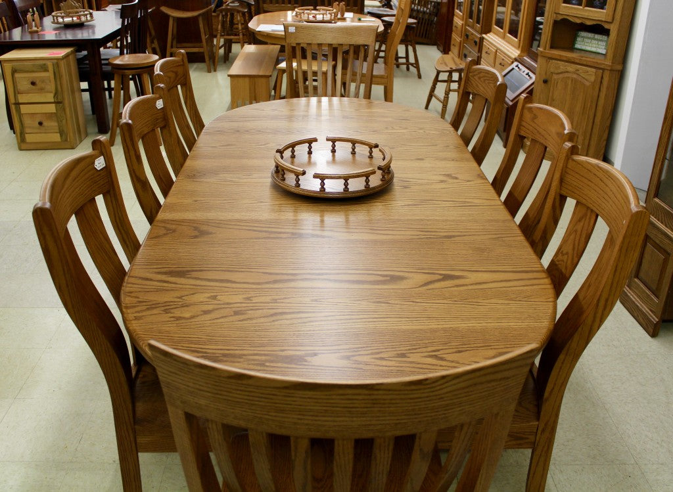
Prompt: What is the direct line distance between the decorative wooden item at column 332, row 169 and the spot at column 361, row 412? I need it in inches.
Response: 52.4 inches

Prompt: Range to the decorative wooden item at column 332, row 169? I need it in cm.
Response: 304.3 centimeters

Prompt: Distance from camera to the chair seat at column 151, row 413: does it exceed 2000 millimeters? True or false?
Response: true

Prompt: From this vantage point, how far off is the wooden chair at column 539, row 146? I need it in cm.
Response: 309.6 centimeters

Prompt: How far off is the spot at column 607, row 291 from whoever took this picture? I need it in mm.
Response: 2306 millimeters

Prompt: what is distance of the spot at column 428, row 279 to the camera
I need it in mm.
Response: 2494 millimeters

